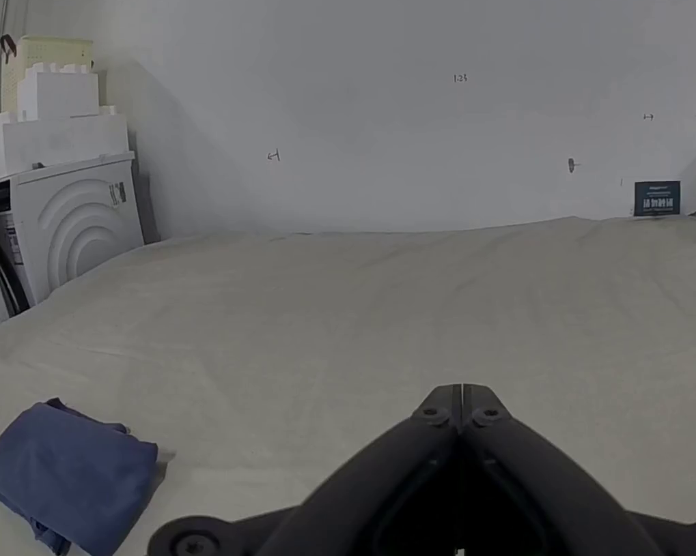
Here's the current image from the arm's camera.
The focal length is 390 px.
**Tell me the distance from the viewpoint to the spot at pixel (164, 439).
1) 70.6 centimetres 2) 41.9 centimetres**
2) 41.9 centimetres

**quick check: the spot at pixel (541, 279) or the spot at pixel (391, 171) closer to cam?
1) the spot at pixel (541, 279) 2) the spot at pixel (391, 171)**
1) the spot at pixel (541, 279)

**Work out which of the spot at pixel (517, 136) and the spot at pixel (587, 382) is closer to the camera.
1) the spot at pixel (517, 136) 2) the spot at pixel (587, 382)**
2) the spot at pixel (587, 382)

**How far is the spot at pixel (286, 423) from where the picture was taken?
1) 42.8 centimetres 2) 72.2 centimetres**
1) 42.8 centimetres

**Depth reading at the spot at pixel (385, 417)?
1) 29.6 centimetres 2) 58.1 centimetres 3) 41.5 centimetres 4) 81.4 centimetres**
3) 41.5 centimetres

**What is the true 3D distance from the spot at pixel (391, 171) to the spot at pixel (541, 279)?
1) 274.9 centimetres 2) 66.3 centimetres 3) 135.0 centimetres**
2) 66.3 centimetres

